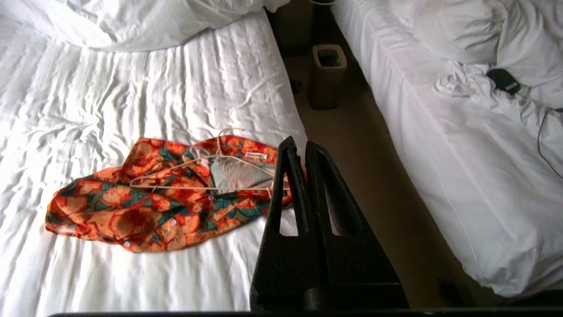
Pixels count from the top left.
how far away is the shirt located at (x=132, y=211) from the camera in this shot
The depth is 635 mm.
Identify the one closer to the camera: point (x=319, y=70) or point (x=221, y=71).
point (x=221, y=71)
Point (x=513, y=217) — depth?
Around 741 mm.
Is the distance from the camera to point (x=535, y=177) smaller than the distance from the camera to point (x=410, y=284)? Answer yes or no.
Yes
